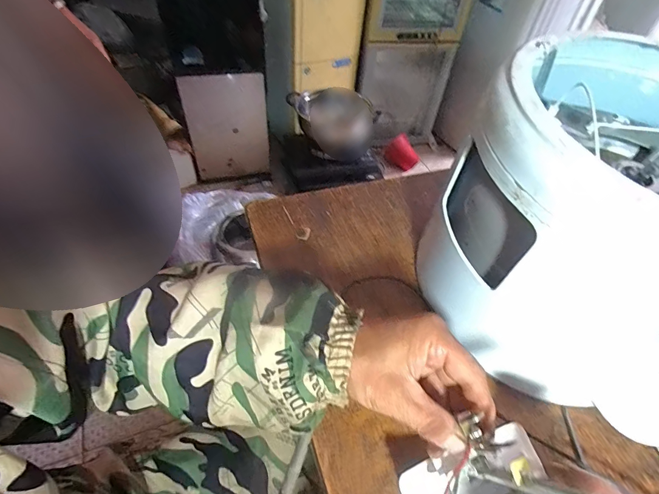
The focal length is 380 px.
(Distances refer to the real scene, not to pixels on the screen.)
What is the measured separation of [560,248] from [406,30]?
1504 millimetres

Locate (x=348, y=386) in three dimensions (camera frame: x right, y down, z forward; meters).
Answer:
(0.014, 0.099, 0.261)

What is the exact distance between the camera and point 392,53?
1.535 m

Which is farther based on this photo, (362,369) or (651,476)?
(651,476)

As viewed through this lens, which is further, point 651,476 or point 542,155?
point 651,476

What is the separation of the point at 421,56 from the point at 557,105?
1401 millimetres

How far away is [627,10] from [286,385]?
235.9 centimetres

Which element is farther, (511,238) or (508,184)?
(511,238)

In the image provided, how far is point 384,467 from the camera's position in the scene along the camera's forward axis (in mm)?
284

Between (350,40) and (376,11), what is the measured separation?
0.518 feet

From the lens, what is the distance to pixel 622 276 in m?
0.218

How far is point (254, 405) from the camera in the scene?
0.288m

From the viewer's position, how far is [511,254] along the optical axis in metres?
0.262

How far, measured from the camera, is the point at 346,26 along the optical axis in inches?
52.31

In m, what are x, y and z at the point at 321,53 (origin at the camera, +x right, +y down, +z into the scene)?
(-0.026, -0.674, 1.346)

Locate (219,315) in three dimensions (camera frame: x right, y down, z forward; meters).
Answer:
(-0.086, 0.055, 0.298)

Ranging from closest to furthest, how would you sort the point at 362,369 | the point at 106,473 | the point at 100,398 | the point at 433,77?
the point at 362,369 < the point at 100,398 < the point at 106,473 < the point at 433,77

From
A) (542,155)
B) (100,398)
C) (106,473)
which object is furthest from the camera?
(106,473)

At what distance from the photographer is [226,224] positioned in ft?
3.734

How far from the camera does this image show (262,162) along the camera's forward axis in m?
1.555

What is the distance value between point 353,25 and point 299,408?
4.609ft

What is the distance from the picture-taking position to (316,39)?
1292mm

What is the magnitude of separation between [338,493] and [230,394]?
10.9cm
